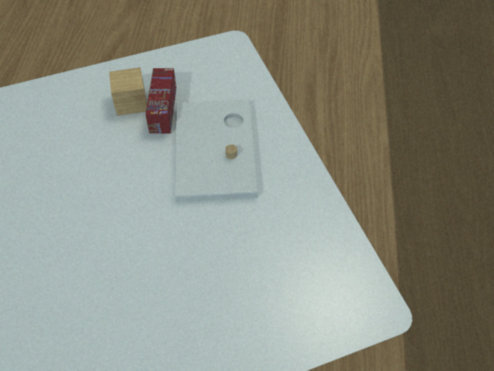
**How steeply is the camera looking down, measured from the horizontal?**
Around 53 deg

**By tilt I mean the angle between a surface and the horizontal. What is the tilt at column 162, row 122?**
Around 90 deg

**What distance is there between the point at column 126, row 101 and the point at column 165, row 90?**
Around 4 cm

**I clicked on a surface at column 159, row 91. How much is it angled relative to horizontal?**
Around 0 deg

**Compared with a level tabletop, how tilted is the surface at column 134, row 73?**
Around 0 deg

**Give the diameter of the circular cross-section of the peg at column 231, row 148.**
Around 1 cm

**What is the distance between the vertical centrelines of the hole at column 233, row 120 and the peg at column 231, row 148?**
Around 4 cm

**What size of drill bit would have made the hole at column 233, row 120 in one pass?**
Around 2 cm

